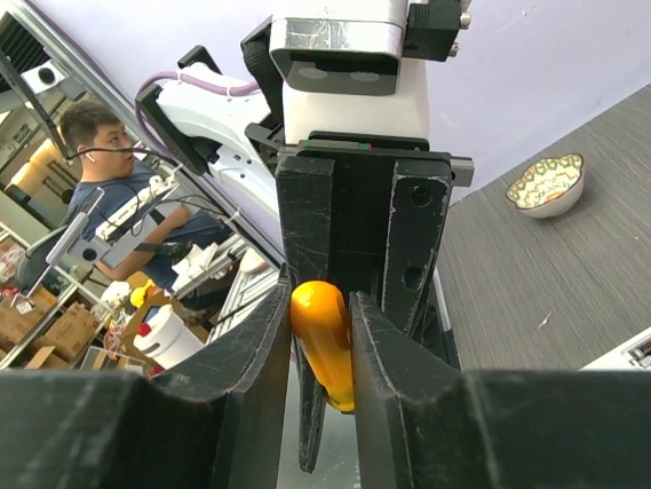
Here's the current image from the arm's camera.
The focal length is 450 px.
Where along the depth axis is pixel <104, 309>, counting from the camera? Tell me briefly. Approximately 388.1 cm.
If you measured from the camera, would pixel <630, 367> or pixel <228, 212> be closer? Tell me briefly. Closer: pixel <630, 367>
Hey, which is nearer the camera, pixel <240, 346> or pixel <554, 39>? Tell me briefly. Pretty sure it's pixel <240, 346>.
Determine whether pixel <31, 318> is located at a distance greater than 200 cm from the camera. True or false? True.
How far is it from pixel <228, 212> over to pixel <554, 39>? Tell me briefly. The distance is about 60.3 cm.
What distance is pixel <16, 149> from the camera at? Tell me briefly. It's about 386.7 cm away.
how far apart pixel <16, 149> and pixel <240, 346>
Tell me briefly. Roughly 470.2 cm in a straight line.
